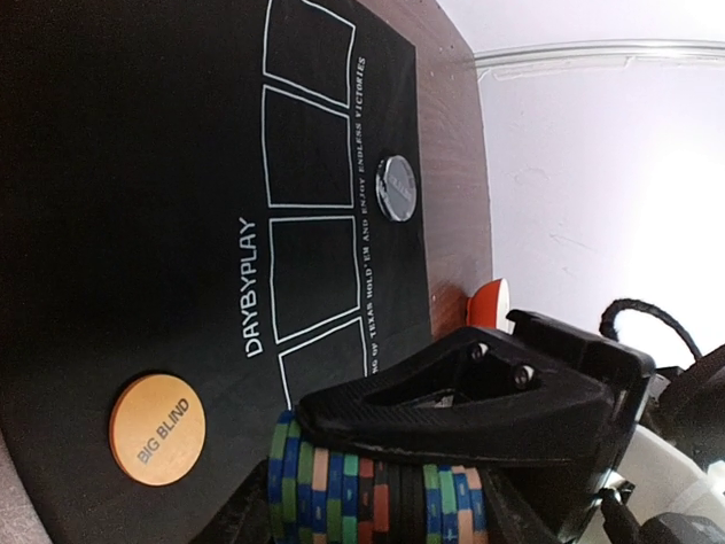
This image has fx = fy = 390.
### How far does pixel (608, 453) lie from the point of view of this shot in inches? Number only.
3.7

### From where this photo was taken, how far away is pixel (377, 26) in inches? Number only.
11.9

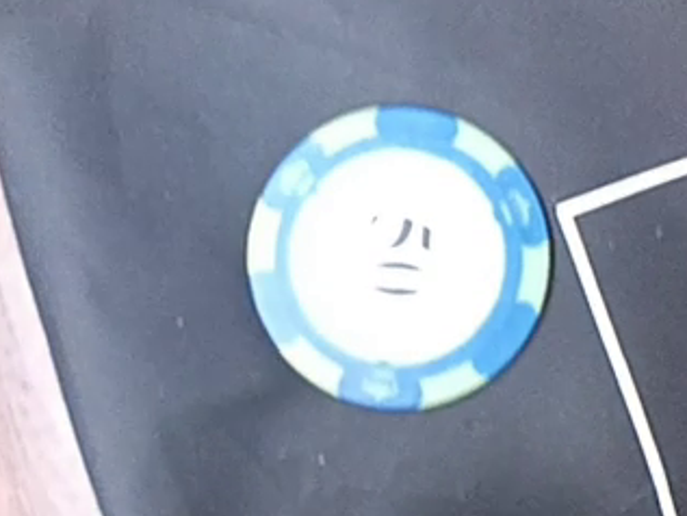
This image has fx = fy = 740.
### How far does pixel (111, 510) lie from the point of view of this shot in inches? Number only.
3.9

### From where this photo was taken, how far away is pixel (607, 397) in inches? Number only.
3.7

